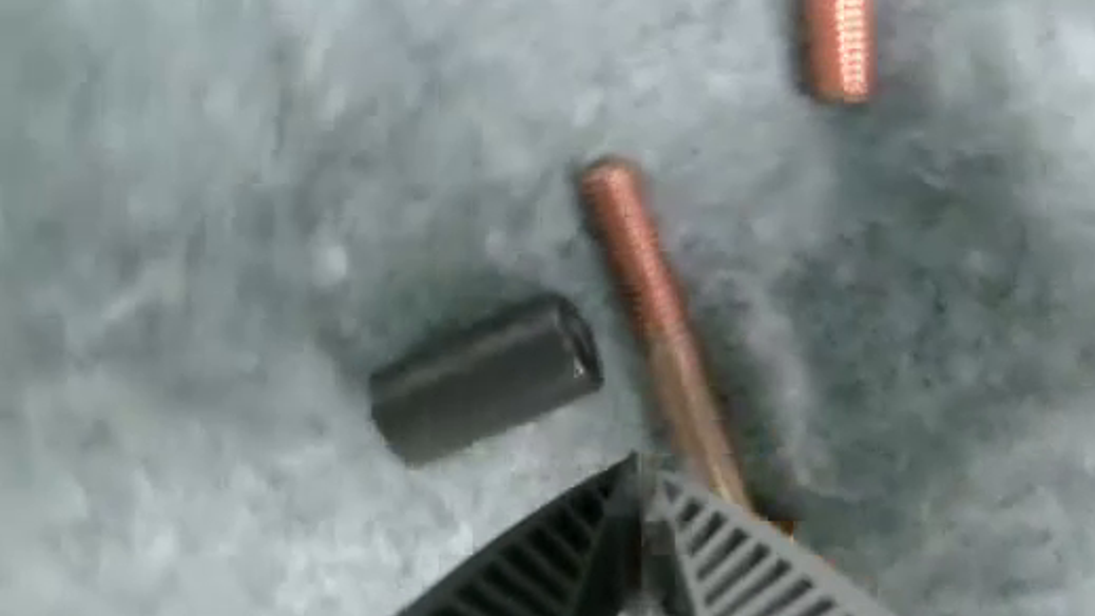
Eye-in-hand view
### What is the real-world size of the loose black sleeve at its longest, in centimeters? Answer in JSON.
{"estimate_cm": 3.7}

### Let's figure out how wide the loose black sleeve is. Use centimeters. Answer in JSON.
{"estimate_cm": 1.8}

